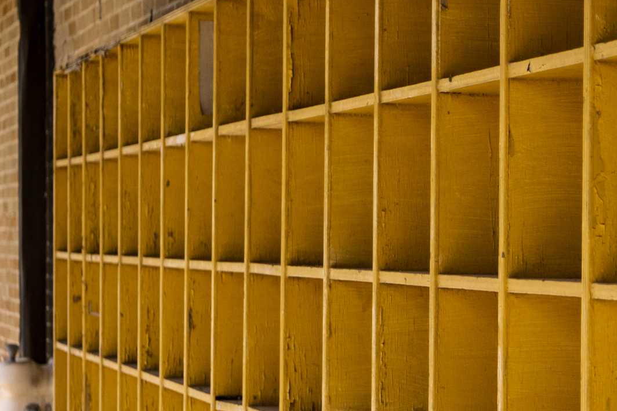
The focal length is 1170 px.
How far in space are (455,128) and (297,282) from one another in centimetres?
95

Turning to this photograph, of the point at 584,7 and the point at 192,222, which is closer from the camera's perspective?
the point at 584,7

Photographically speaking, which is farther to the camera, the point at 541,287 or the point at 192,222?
the point at 192,222

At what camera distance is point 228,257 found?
3.99 m

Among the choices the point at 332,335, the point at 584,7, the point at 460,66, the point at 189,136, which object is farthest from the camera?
the point at 189,136

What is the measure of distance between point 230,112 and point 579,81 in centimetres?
174

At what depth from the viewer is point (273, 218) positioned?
378cm

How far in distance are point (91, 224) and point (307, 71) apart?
2.12 meters

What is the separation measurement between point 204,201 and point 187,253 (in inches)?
8.1

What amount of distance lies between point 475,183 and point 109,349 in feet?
9.01

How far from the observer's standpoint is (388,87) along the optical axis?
3.00 metres

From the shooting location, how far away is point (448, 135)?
2732 millimetres

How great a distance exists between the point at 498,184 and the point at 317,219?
924 mm

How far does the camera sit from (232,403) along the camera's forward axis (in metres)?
3.83

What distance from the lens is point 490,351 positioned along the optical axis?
2.75 metres

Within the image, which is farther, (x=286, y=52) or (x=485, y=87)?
(x=286, y=52)

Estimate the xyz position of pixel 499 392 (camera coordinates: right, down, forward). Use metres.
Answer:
(0.40, 0.39, 2.42)

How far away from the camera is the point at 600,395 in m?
2.19

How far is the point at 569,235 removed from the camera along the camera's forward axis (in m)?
2.52

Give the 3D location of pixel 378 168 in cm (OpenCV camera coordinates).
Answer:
(18, -9, 297)

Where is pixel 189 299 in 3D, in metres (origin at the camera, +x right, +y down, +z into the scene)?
(-0.43, 0.34, 4.19)

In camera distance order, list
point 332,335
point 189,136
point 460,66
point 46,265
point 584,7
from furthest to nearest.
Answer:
1. point 46,265
2. point 189,136
3. point 332,335
4. point 460,66
5. point 584,7

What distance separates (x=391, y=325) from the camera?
9.77ft
